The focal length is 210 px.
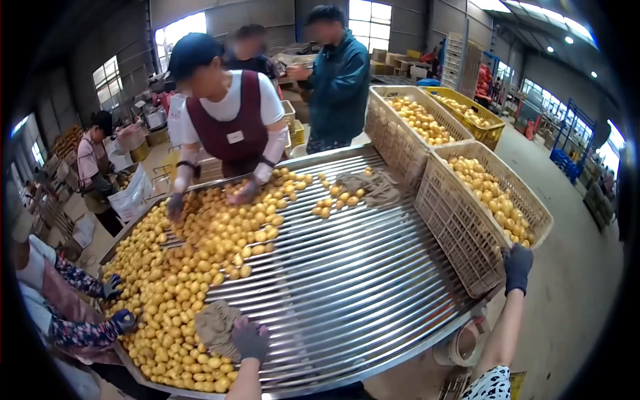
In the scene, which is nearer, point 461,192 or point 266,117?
point 461,192

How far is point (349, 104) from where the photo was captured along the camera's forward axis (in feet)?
4.029

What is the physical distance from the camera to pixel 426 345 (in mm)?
409

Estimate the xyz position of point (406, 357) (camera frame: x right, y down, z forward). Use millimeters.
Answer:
(242, 456, 401)

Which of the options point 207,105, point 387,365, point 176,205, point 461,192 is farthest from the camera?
point 176,205

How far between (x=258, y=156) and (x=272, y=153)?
93 millimetres

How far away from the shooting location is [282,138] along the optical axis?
84.8 cm

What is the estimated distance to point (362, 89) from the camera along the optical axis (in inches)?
43.99

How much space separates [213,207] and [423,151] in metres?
0.951

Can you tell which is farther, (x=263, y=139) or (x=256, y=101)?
(x=263, y=139)

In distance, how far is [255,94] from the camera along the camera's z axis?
2.304 feet

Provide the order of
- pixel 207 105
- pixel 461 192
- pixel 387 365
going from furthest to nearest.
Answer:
pixel 207 105 → pixel 461 192 → pixel 387 365

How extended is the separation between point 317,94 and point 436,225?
971 mm

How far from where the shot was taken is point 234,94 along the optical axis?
2.209ft

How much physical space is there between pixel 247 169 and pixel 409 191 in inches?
30.47

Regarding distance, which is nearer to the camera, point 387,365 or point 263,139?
point 387,365

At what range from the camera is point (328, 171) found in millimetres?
1049

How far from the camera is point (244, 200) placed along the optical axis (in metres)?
0.849

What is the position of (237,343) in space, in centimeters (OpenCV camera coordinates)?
(-25.0, 44.8, 46.1)

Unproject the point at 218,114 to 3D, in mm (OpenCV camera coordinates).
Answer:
(-398, -314, 690)

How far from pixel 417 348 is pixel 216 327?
1.955 ft

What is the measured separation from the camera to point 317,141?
156.5 centimetres

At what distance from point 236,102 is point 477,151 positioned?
1056 mm
